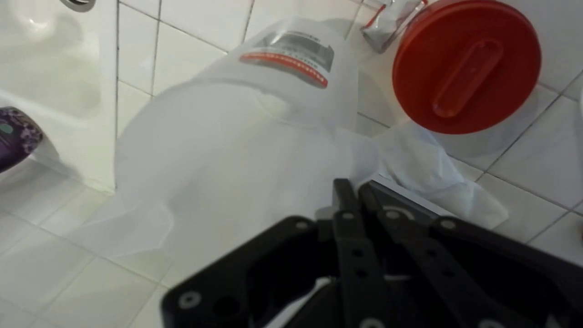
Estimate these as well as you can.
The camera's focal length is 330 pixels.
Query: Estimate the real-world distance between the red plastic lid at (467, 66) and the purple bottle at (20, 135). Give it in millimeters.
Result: 667mm
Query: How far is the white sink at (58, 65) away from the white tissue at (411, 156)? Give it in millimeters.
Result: 706mm
